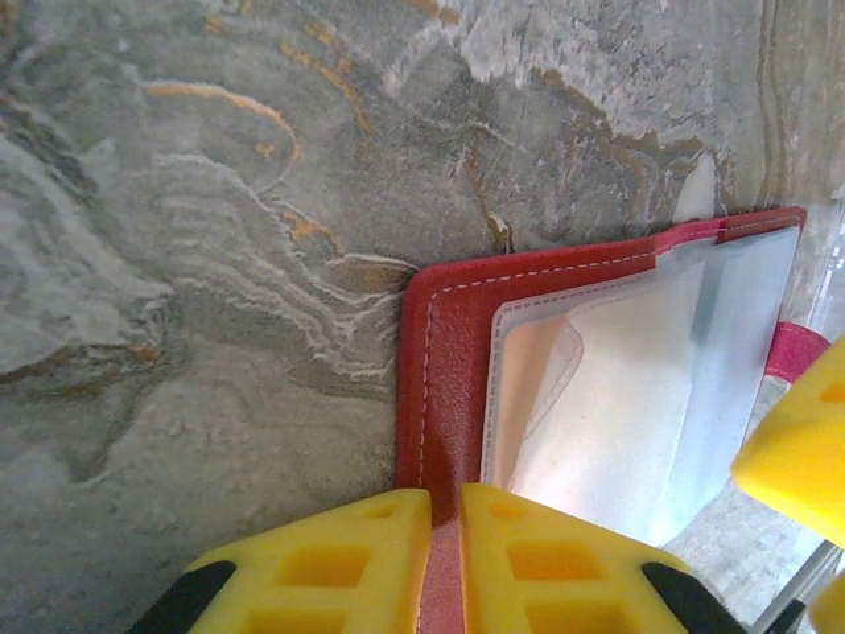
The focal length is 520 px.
Where does the card holder at 453,300 lie vertically with respect to the gripper's line of approach, according to the wrist camera (meters)? Leave out the unit. Positive means up.
=> 0.039
Along the approach axis, how far is the card holder at 453,300 ahead of the jaws (meters)? Leave out the unit.
=> 0.006
